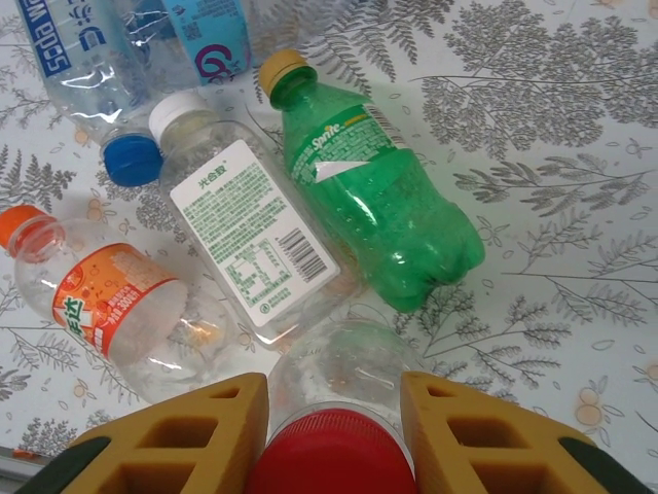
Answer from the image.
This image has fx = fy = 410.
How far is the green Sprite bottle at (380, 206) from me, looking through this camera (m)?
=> 0.193 m
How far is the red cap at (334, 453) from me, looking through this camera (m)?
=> 0.068 m
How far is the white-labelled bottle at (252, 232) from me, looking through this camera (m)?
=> 0.219 m
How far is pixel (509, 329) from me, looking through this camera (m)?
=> 0.232 m
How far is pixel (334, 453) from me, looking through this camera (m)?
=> 0.068 m
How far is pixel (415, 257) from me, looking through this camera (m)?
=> 0.192 m
